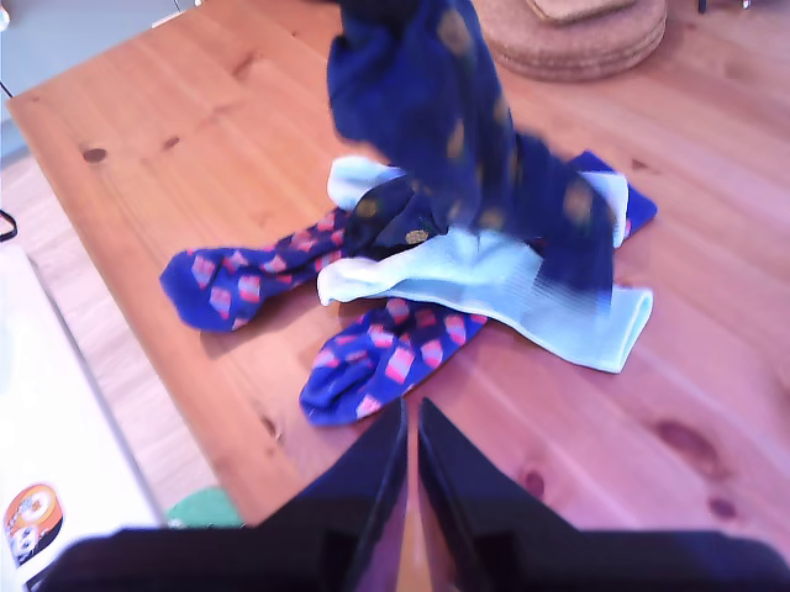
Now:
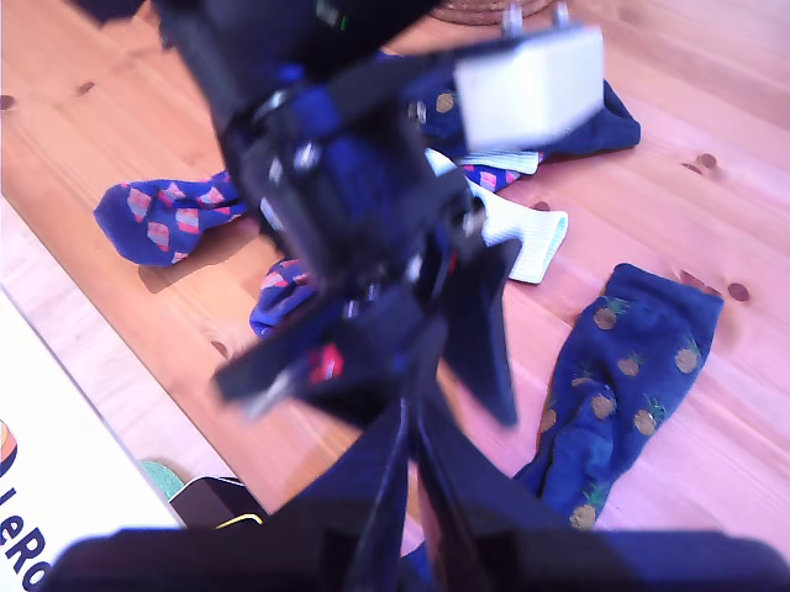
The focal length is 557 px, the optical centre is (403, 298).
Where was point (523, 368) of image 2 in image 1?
[594, 482]
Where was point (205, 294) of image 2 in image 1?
[260, 364]
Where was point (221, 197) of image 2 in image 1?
[284, 266]
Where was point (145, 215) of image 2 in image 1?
[208, 282]
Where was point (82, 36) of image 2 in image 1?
[173, 90]
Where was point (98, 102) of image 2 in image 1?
[181, 158]
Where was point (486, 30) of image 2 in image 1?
[573, 86]
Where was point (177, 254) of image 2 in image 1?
[237, 321]
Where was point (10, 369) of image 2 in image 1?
[68, 432]
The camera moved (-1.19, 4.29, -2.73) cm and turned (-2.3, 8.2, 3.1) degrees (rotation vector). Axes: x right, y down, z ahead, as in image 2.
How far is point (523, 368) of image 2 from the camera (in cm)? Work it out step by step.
Match in image 1: (594, 482)
Lens distortion: small
Without the rotation = (594, 482) rotated by (2.3, -8.2, -3.1) degrees = (515, 443)
Parallax in y = 443 - 368 = 75 px
Pixels from centre = 443 - 298 = 145 px
Depth = (focal length * move down - pixels from centre * move ahead) / parallax = (557 * 4.29 - 145 * (-2.73)) / 75 = (2389.53 - (-395.85)) / 75 = 2785.38 / 75 = 37.1 cm
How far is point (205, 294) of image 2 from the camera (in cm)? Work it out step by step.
Match in image 1: (260, 364)
Lens distortion: small
Without the rotation = (260, 364) rotated by (2.3, -8.2, -3.1) degrees = (175, 354)
Parallax in y = 354 - 294 = 60 px
Pixels from centre = 354 - 298 = 56 px
Depth = (focal length * move down - pixels from centre * move ahead) / parallax = (557 * 4.29 - 56 * (-2.73)) / 60 = (2389.53 - (-152.88)) / 60 = 2542.41 / 60 = 42.4 cm
